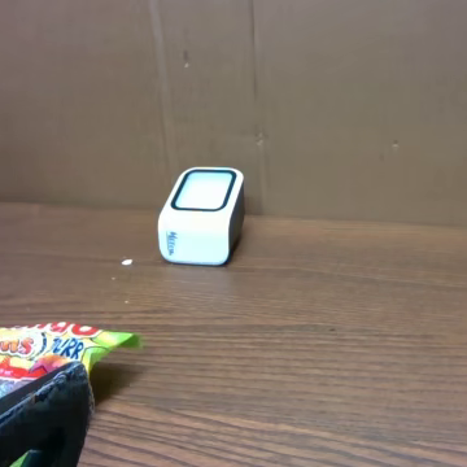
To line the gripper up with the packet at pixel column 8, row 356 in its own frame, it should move 21.2 centimeters left and 14.1 centimeters down.
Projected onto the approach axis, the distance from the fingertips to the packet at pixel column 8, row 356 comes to 17.0 centimeters.
